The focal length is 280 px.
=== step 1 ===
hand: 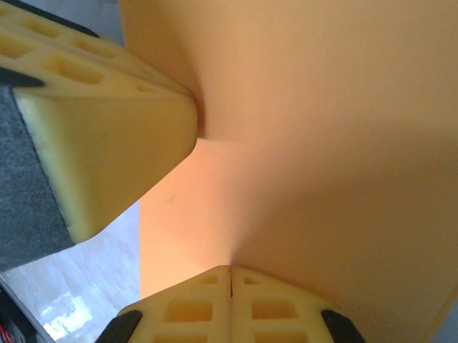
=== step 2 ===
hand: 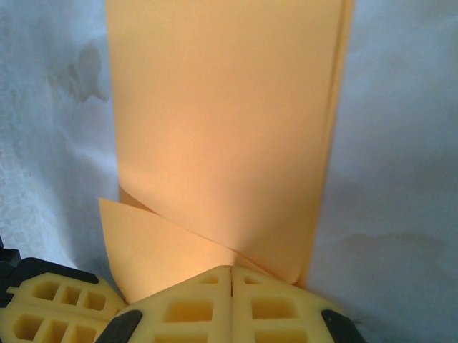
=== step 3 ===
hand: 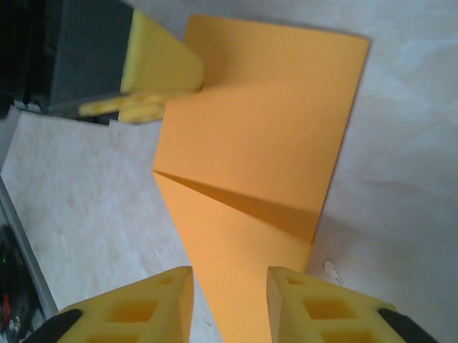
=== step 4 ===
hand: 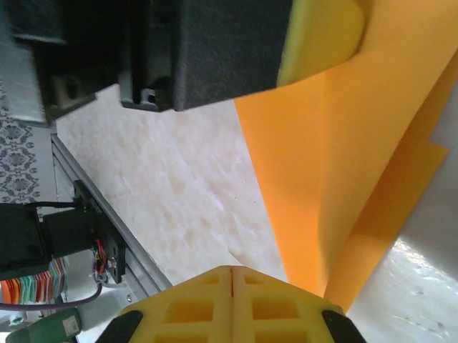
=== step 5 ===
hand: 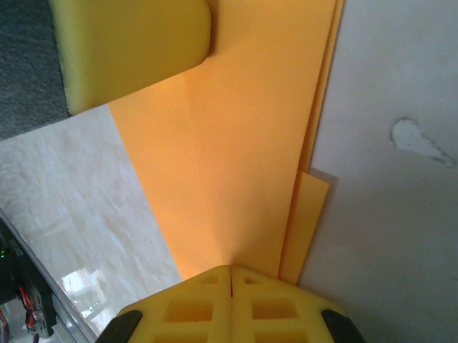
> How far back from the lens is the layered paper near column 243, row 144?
78 mm
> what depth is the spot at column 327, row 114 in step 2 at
65 mm
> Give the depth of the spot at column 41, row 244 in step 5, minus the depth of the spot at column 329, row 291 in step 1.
200 mm
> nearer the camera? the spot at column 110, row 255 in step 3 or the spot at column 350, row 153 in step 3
the spot at column 350, row 153 in step 3
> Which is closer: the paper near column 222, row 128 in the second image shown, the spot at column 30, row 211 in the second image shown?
the paper near column 222, row 128 in the second image shown
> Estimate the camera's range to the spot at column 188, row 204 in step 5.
100 mm
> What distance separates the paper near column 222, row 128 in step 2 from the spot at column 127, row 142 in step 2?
58 mm
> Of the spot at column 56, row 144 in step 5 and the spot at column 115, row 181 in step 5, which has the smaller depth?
the spot at column 115, row 181 in step 5
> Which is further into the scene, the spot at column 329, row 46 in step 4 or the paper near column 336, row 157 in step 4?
the paper near column 336, row 157 in step 4
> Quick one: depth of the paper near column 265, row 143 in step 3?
147 mm
